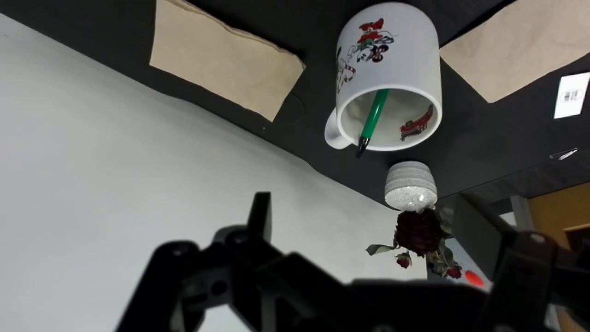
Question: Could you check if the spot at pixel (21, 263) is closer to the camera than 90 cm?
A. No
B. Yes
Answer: B.

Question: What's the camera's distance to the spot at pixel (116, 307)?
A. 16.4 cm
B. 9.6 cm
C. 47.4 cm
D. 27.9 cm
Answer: C.

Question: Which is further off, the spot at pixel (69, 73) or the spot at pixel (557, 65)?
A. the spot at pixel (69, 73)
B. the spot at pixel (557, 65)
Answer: A.

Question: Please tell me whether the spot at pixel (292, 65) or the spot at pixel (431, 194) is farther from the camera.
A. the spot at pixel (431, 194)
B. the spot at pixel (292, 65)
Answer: A.

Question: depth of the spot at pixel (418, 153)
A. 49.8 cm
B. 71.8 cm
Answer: A.

